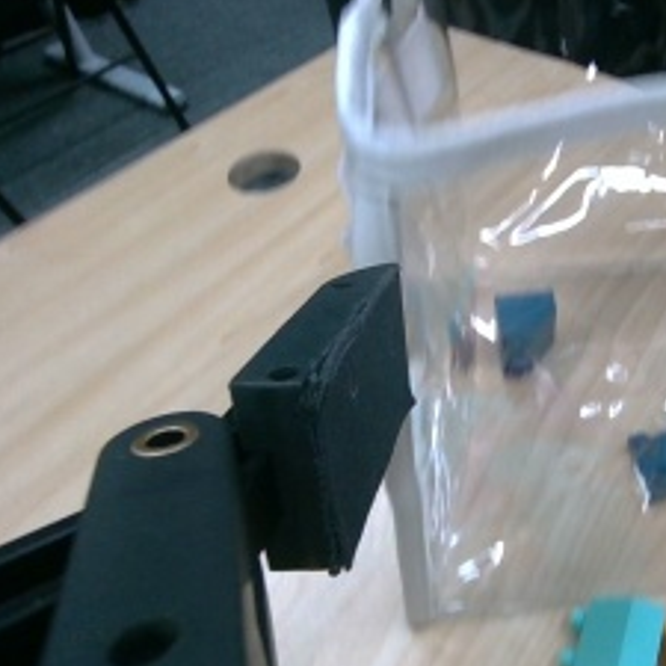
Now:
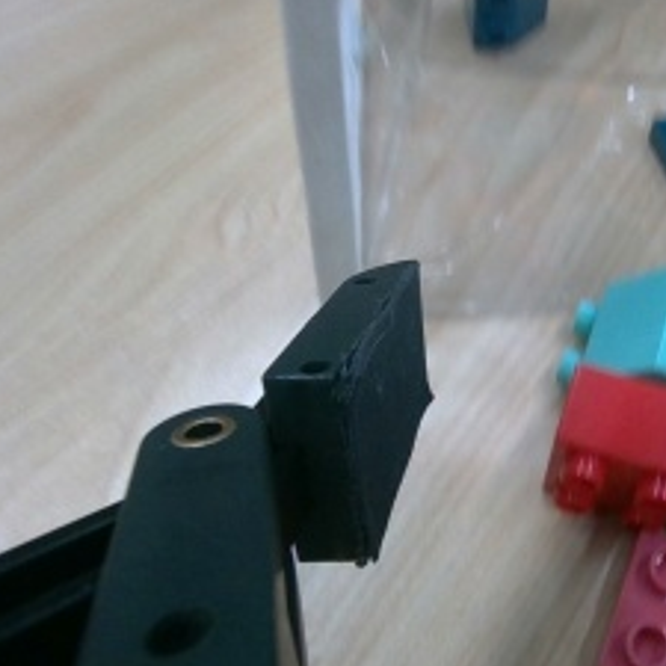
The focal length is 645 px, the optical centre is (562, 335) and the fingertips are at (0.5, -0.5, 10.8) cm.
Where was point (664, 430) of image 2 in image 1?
out of view
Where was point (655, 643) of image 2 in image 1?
out of view
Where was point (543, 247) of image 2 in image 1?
[552, 551]
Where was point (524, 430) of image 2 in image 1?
out of view
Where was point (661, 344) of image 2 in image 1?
[619, 663]
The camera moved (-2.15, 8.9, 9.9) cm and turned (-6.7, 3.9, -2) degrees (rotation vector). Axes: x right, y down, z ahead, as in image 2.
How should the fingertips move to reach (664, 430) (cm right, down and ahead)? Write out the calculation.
Same point in image 1: out of view, so can't triangulate
Depth by eye ≈ 13.2 cm
Right of the camera = (x - centre x) × depth / focal length = (664 - 562) × 13.2 / 645 = 2.1 cm
Down from the camera = (y - centre y) × depth / focal length = (430 - 335) × 13.2 / 645 = 1.9 cm
Offset = (right, down, depth) - fingertips = (2.1, 1.9, 13.2) - (0.5, -0.5, 10.8) = (1.6, 2.4, 2.4) cm
Would the fingertips close on that exact spot? no
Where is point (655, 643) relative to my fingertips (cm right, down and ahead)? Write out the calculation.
Same point in image 1: out of view, so can't triangulate
Depth by eye ≈ 13.0 cm
Right of the camera = (x - centre x) × depth / focal length = (655 - 562) × 13.0 / 645 = 1.9 cm
Down from the camera = (y - centre y) × depth / focal length = (643 - 335) × 13.0 / 645 = 6.2 cm
Offset = (right, down, depth) - fingertips = (1.9, 6.2, 13.0) - (0.5, -0.5, 10.8) = (1.4, 6.7, 2.2) cm
Would the fingertips close on that exact spot? no
